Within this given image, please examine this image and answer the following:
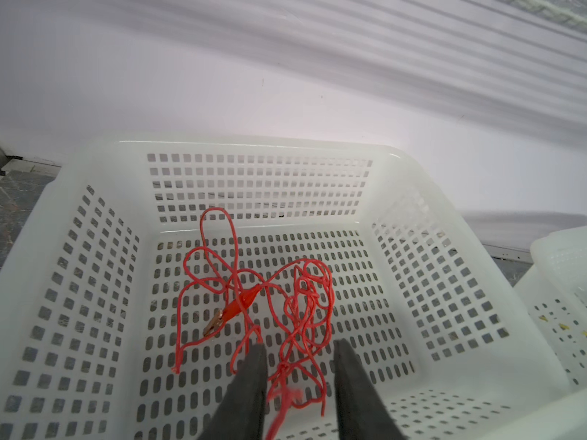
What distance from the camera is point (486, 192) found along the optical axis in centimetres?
34.7

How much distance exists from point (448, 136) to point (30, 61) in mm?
449

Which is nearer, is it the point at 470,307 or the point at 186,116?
the point at 470,307

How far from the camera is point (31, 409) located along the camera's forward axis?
131 millimetres

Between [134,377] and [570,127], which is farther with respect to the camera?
[570,127]

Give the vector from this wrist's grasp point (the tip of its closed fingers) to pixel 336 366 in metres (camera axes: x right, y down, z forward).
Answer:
(0.015, -0.001, -0.007)

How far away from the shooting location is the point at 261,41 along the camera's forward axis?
0.229 meters

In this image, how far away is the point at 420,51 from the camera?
9.06 inches

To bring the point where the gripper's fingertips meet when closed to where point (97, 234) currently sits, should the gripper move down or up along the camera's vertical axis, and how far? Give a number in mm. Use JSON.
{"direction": "up", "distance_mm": 38}

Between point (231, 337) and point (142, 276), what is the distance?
10.6cm

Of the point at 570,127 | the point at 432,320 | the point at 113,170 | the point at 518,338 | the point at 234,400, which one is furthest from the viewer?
the point at 570,127

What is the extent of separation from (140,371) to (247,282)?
11.3cm

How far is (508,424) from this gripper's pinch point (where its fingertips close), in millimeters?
143

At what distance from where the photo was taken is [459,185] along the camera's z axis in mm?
341

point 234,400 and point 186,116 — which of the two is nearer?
point 234,400

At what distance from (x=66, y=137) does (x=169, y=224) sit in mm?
170

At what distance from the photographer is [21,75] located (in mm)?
254

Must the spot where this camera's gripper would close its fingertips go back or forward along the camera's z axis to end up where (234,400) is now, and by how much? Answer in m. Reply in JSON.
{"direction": "back", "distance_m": 0.028}

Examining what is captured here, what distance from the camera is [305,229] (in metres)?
0.330

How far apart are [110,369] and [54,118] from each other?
0.895 feet

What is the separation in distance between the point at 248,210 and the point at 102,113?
19.2cm

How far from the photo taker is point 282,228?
32.2 cm

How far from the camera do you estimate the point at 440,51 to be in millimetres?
230

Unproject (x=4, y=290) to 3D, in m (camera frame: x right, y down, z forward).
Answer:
(-0.156, 0.036, 0.136)

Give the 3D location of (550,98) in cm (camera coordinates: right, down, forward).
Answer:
(27.2, -12.0, 25.7)

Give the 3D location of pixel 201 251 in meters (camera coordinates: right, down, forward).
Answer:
(-0.103, 0.033, 0.281)

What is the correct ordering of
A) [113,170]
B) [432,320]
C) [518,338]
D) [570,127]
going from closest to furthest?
[518,338], [113,170], [432,320], [570,127]
